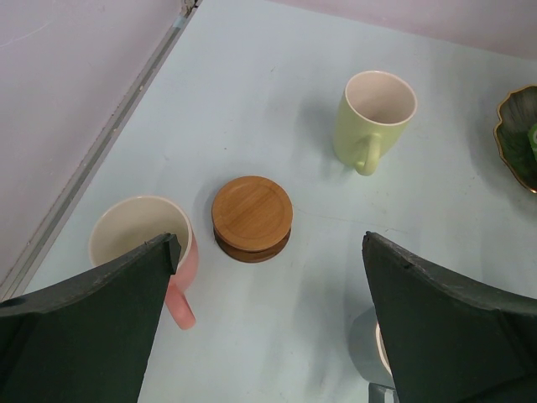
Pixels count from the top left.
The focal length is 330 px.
A gripper sweeps horizontally across the image from the left edge to the right edge. Which does it pass first, the pink mug at <131, 222> or the yellow-green mug at <379, 102>?
Answer:
The pink mug.
After turning the picture upside down, would the pink mug at <131, 222> end up nearer the bottom edge than the yellow-green mug at <379, 102>?
Answer:
No.
Is the yellow-green mug at <379, 102> less or more of a hazard to an arm working on the right side of the view than to one on the left?
Answer:
More.
Which way, left or right, is the correct direction to pan the camera to centre the pink mug at <131, 222>?
Answer:
Left.
